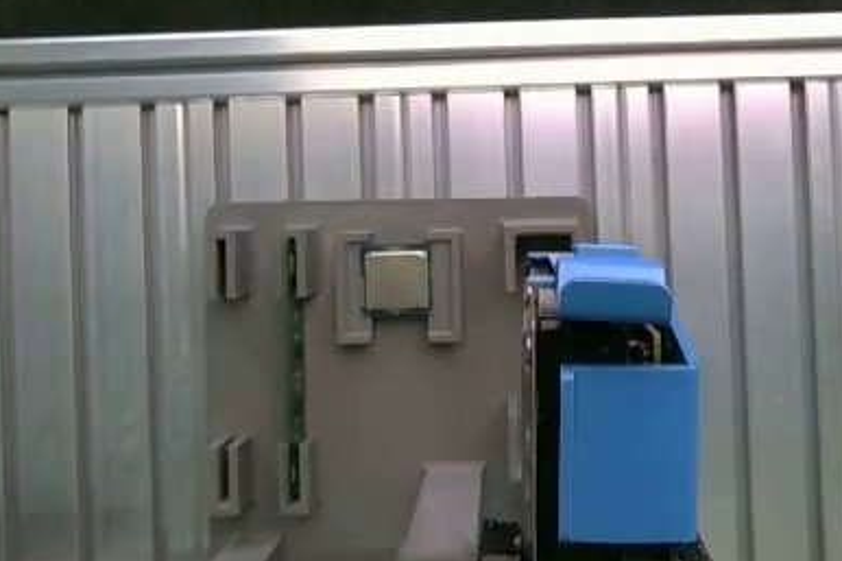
- the small square chip observed depth: 18 in
- measured depth of the grey fixture plate: 18 in
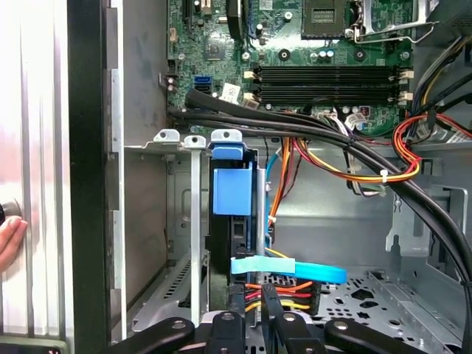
- the blue block observed depth: 6 in
